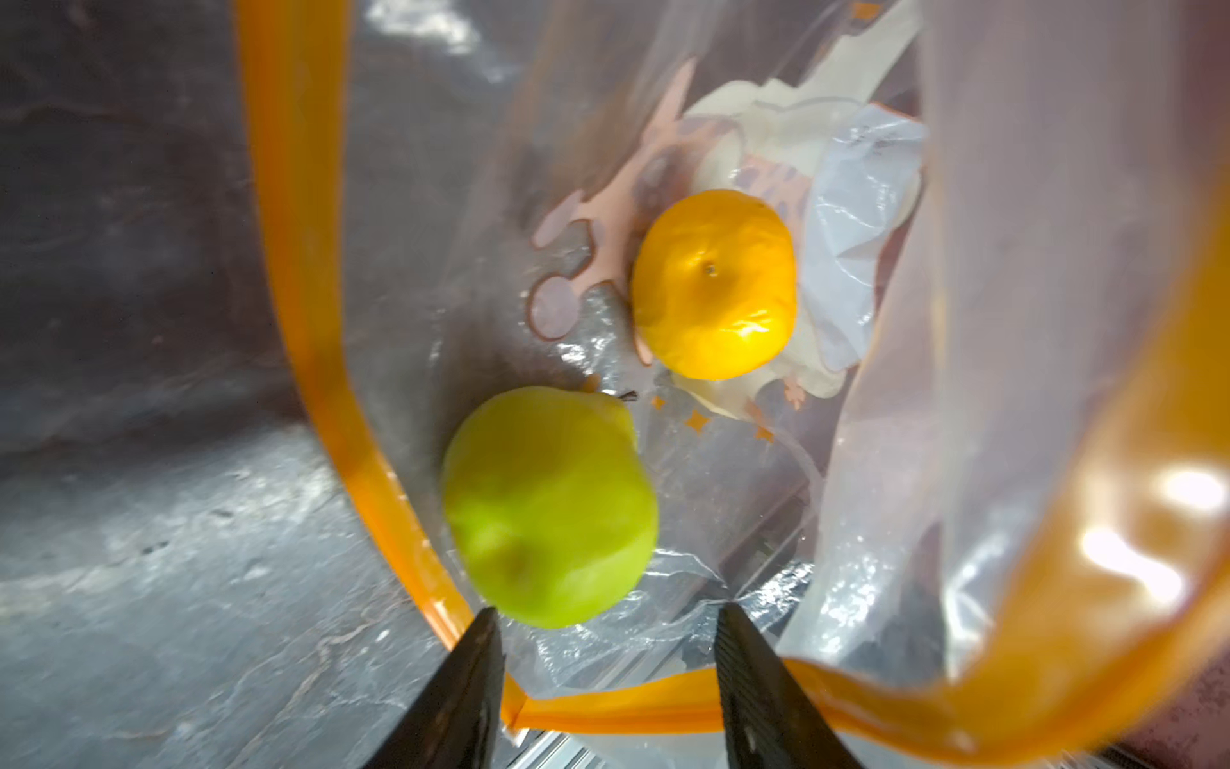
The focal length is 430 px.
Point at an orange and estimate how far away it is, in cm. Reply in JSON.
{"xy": [715, 282], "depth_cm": 17.5}
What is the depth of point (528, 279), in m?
0.17
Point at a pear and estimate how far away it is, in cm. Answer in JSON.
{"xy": [549, 505], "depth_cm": 12.8}
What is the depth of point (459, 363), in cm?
15.2
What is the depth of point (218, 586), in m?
0.12
